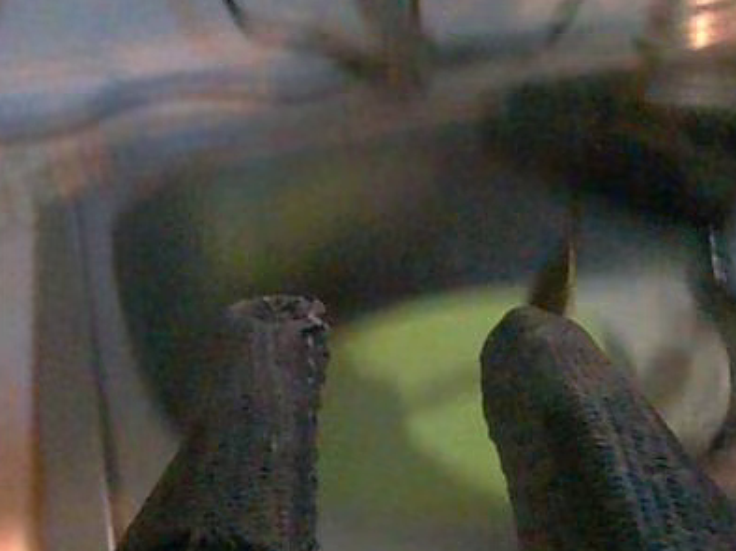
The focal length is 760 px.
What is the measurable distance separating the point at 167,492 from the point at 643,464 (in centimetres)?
4.2

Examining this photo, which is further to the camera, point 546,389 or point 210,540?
point 546,389

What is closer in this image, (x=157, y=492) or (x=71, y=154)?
(x=157, y=492)

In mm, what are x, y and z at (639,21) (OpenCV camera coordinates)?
(240, -224, 677)

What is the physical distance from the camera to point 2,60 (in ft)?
1.64

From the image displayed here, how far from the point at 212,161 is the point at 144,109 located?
8.3 centimetres

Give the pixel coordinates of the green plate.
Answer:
(434, 398)

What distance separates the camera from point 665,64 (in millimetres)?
593

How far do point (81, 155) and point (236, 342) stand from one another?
1.337 feet

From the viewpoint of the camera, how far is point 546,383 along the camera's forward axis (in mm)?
80

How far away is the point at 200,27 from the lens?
536 mm

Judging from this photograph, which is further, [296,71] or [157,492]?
[296,71]

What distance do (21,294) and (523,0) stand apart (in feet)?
1.59

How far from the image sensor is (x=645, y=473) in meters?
0.07

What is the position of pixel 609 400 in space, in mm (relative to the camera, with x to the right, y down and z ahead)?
(24, 13, 75)

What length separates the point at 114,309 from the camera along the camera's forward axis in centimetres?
30.3

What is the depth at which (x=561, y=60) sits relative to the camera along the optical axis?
0.59 metres

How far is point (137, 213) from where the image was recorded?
0.42 meters
